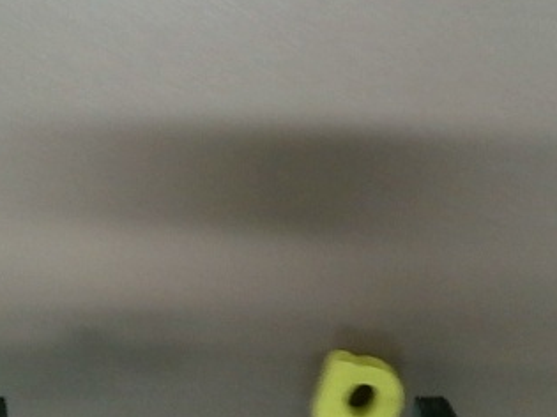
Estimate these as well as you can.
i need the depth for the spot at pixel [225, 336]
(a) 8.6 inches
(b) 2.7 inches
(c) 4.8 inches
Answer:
a
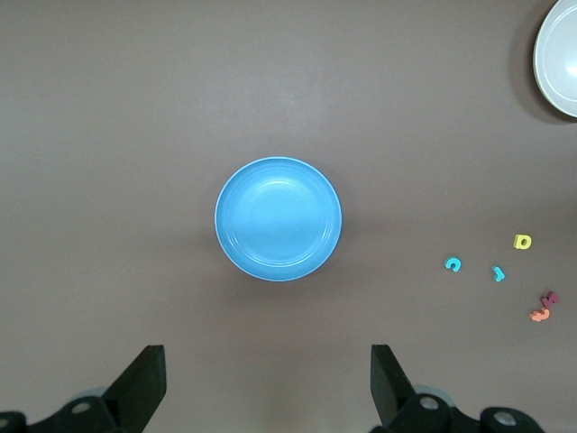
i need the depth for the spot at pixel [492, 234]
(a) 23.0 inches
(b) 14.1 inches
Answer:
a
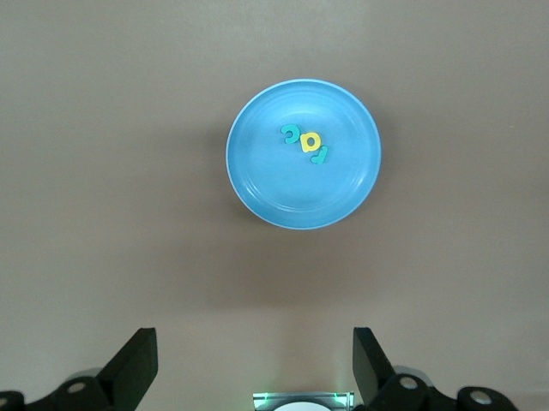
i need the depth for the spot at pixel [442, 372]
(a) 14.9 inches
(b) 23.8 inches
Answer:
b
